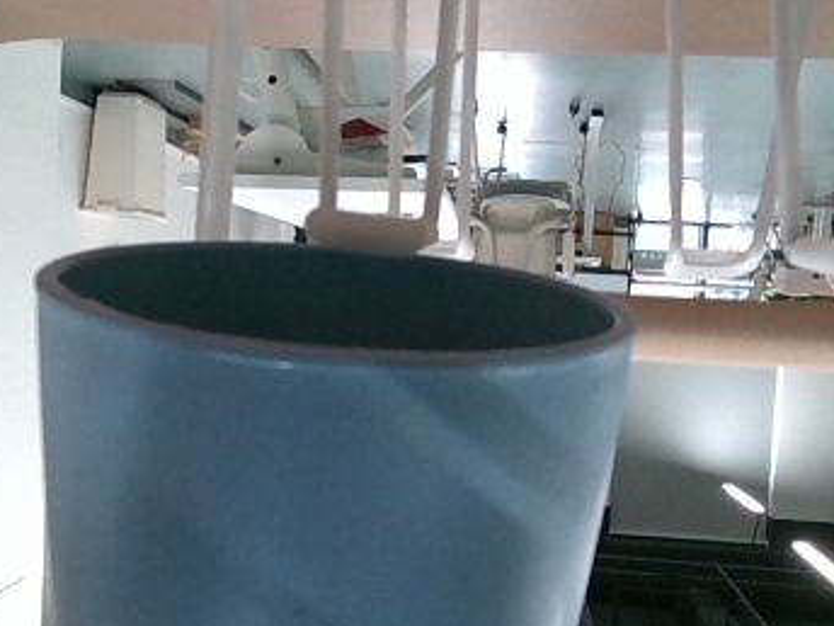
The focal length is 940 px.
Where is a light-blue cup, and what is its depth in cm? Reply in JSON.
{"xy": [330, 462], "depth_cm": 8.7}
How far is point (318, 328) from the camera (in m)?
0.148
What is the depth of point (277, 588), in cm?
9.1
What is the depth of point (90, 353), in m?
0.094
